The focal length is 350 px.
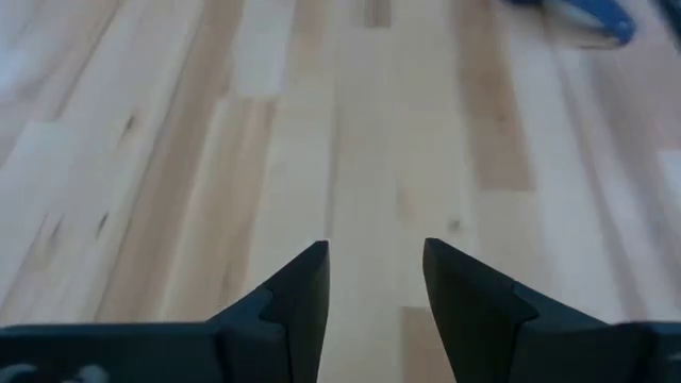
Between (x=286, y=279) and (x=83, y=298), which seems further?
(x=83, y=298)

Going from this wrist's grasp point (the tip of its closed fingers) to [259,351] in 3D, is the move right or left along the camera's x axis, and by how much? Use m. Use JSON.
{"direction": "left", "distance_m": 0.021}

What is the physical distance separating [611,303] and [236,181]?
0.776 feet

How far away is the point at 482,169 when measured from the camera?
23.7 cm

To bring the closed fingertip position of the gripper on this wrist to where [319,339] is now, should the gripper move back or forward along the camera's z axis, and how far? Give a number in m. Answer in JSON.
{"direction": "back", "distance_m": 0.022}

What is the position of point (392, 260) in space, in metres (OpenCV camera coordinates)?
(0.029, 0.039, 0.205)

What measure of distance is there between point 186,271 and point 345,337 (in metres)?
0.099

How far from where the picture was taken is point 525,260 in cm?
20.6

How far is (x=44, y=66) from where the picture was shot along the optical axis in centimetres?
27.8

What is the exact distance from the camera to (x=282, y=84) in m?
0.272

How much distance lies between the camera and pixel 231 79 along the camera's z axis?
27.4 centimetres

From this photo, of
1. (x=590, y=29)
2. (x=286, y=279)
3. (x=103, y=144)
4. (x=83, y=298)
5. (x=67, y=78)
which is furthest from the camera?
(x=590, y=29)

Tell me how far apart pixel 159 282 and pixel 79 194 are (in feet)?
0.288

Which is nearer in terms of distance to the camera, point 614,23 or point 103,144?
point 103,144

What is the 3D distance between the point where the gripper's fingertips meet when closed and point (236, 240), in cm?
12.5

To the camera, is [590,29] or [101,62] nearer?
[101,62]

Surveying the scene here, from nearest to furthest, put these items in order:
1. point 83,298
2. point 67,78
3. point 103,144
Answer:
point 83,298
point 103,144
point 67,78

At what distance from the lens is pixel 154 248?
20.6 centimetres

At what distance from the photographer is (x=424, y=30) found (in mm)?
307

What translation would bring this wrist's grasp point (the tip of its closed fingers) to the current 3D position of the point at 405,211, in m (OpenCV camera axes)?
(0.030, -0.008, 0.111)

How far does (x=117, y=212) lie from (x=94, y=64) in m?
0.148

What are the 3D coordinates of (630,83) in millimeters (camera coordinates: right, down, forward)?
(235, -91, 279)

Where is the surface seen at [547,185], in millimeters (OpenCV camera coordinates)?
(138, -6, 232)

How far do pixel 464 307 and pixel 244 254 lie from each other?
154mm

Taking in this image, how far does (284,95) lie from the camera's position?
26.7cm

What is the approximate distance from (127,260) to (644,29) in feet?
1.502

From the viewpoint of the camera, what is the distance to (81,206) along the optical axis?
0.714ft
